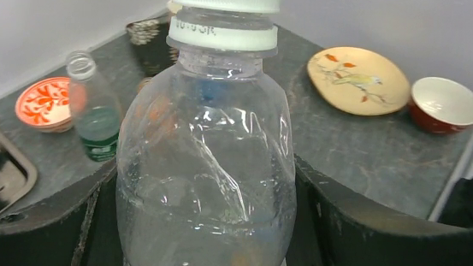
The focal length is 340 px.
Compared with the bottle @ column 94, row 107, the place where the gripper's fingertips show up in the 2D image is lower.
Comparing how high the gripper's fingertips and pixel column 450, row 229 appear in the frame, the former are higher.
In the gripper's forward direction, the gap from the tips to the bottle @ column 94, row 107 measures 0.19m.
